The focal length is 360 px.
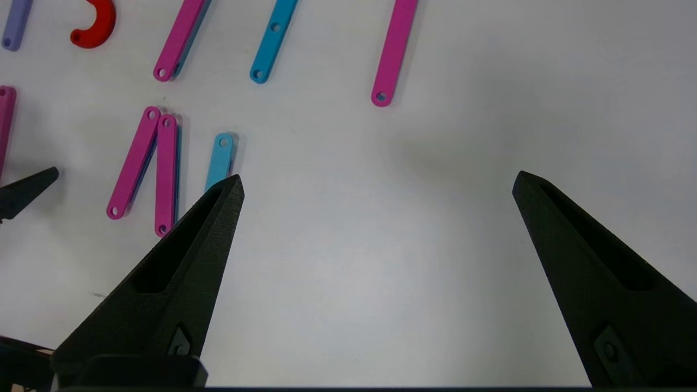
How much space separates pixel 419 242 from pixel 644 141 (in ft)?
0.697

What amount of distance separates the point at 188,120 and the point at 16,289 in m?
0.296

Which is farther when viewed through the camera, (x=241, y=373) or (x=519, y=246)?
(x=241, y=373)

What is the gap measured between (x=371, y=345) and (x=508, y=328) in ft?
0.417

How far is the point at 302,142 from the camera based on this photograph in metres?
0.355

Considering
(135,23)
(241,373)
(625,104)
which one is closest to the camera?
(625,104)

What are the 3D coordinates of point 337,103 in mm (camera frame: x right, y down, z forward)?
(-13, -96, 350)

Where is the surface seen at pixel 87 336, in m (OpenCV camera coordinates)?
(-0.050, 0.025, 0.066)

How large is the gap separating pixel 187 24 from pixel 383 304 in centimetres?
34.7

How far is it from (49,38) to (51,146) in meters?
0.125

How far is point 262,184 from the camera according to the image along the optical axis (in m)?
0.361

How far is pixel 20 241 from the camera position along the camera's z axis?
416 mm

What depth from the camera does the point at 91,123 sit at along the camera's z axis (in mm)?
399

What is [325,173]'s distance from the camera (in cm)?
35.0

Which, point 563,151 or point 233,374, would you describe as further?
point 233,374

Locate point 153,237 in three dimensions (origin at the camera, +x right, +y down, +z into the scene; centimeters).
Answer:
(-21.5, 4.0, 38.5)

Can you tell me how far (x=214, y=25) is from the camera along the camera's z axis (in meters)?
0.374

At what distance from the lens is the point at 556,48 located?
317 millimetres

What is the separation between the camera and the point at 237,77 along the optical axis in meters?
0.368

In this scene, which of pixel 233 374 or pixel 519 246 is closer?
pixel 519 246

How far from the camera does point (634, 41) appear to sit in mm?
307

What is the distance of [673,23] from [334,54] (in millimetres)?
297

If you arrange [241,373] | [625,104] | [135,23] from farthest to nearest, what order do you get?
[135,23] > [241,373] > [625,104]
